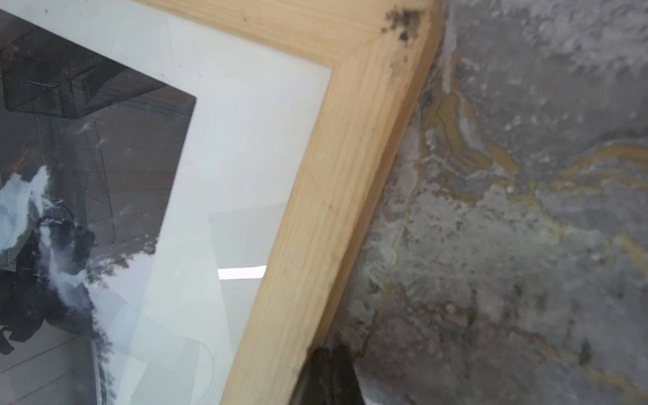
- I want to know how far point (463,30) is from point (117,249). Report lengths in centimetres.
- ~14.2 centimeters
- Distance from point (320,3) to point (115,396) (centimetres)?
- ~15.9 centimeters
- How far does point (645,330) lie from the point of view of this shot (centimetres)?
- ~7.5 centimeters
- Let me know the depth of point (140,263). Report lengths in centimetres.
- ~12.1 centimeters
- Tell me the distance between the camera and point (320,3). Report lengths in centimetres.
- ~8.4 centimeters
- How far from the camera would you say point (117,249) is (centimetres)?
- ~12.5 centimeters
- What's the distance to point (115,396) from the camera position (centimetres)?
- ~13.2 centimeters
- Depth estimate for point (463,30), please. Report lengths in centimetres.
- ~8.3 centimeters
